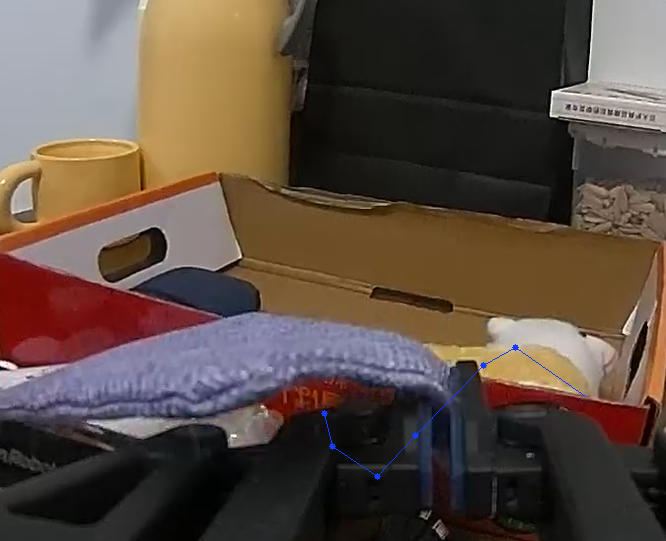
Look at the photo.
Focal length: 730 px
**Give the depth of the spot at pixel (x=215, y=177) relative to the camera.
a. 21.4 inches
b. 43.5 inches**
a. 21.4 inches

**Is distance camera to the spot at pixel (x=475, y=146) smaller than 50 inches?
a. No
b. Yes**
b. Yes

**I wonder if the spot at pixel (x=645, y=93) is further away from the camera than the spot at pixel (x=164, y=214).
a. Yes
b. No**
a. Yes

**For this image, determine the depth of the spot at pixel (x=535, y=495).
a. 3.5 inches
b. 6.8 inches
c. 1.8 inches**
a. 3.5 inches

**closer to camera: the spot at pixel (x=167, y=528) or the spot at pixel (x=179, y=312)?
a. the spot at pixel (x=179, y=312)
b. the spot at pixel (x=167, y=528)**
b. the spot at pixel (x=167, y=528)

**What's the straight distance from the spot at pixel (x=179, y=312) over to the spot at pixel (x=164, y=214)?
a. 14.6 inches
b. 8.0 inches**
b. 8.0 inches

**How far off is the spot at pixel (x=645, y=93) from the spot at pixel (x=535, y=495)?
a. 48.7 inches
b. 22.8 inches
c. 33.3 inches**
b. 22.8 inches

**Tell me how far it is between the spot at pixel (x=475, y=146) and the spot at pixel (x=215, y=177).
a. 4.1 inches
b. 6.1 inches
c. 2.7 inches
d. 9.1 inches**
d. 9.1 inches

